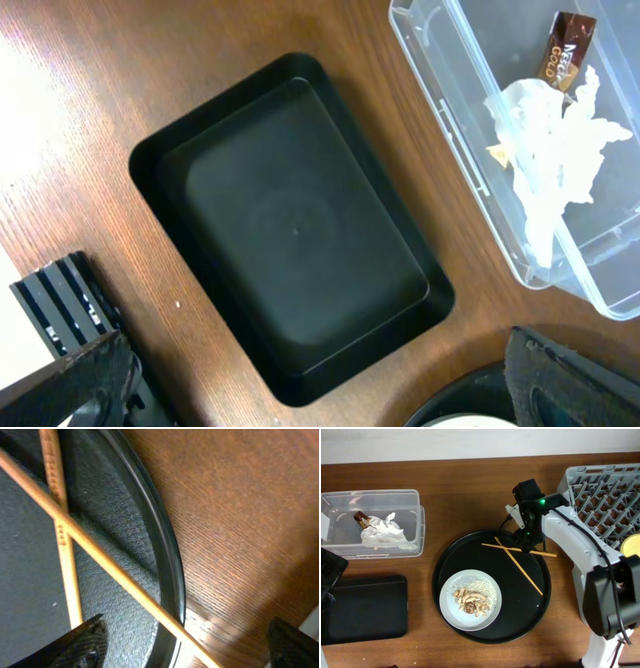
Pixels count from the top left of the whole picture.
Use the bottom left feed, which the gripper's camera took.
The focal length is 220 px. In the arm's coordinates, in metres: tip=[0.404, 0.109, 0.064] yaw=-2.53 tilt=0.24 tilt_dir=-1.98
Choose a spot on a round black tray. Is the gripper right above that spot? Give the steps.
Round black tray: at (15, 582)
Spot straight below the gripper: (168, 572)
Error right in the image ≈ -0.101 m
Error up in the image ≈ -0.003 m
Image right, in the arm's axes = (cos(yaw), sin(yaw)) = (cos(-2.53), sin(-2.53)) = (-0.819, -0.574)
Image up, in the arm's axes = (-sin(yaw), cos(yaw)) = (0.574, -0.819)
Move = error right × image right + error up × image up = -0.101 × (-0.819, -0.574) + (-0.003) × (0.574, -0.819) = (0.081, 0.060) m
Target = tip + move = (0.404, 0.109) + (0.081, 0.060) = (0.485, 0.169) m
Distance to move = √(0.081² + 0.060²) = 0.101 m
Lined up (within 0.02 m)? 0.101 ≥ 0.02, so no
